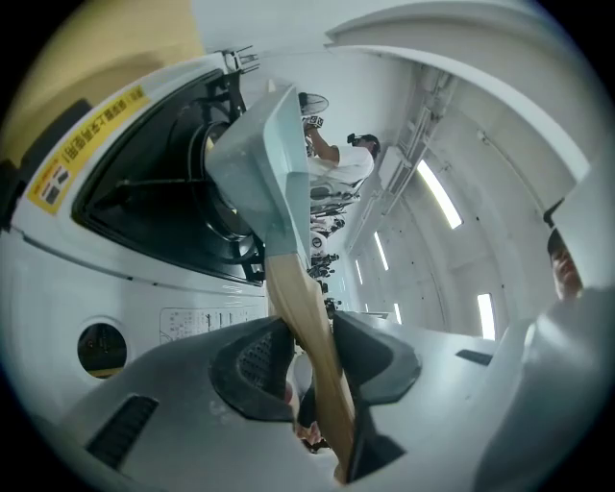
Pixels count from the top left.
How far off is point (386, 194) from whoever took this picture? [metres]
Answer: 3.38
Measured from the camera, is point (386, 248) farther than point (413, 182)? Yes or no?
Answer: Yes.
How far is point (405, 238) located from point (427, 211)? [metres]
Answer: 1.22
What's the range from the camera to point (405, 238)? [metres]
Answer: 3.58
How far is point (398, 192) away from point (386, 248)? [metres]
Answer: 2.40
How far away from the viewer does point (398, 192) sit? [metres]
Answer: 2.82
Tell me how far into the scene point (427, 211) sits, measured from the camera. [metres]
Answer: 2.50
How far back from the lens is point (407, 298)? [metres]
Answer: 3.71
